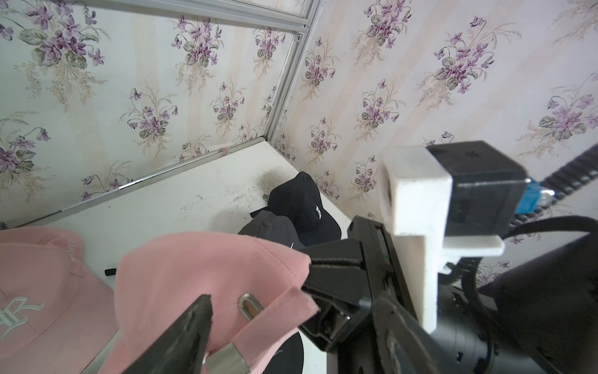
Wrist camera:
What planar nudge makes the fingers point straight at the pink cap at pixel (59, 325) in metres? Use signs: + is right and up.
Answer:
[-0.339, -0.217]
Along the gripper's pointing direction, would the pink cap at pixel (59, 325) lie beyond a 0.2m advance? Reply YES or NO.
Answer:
NO
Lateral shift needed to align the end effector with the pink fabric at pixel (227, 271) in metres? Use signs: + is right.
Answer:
-0.039
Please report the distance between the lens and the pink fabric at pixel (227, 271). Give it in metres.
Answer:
0.121
